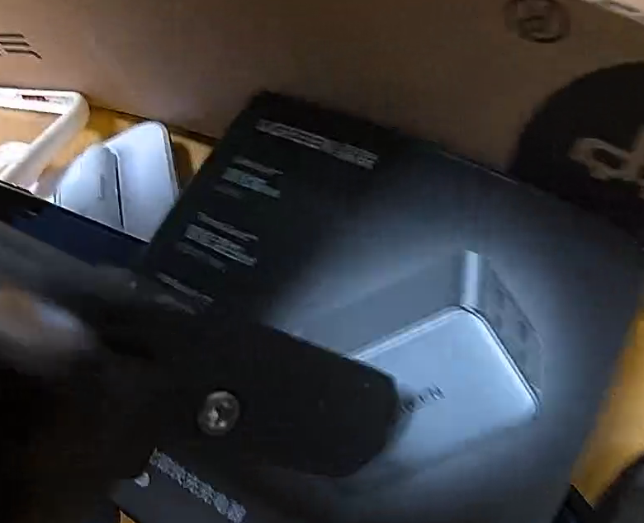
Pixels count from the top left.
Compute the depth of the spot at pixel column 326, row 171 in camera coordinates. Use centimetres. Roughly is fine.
11
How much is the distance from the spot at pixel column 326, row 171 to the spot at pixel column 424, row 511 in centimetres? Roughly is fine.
7
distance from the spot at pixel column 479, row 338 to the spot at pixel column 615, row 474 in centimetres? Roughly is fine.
7
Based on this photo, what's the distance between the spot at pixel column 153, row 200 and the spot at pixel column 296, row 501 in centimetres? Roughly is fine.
10
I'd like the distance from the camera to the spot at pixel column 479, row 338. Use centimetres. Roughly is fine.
8
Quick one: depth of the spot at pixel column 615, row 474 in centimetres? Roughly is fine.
11
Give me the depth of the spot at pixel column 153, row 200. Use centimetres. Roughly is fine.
15
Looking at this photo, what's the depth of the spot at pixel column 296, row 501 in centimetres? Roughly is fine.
9
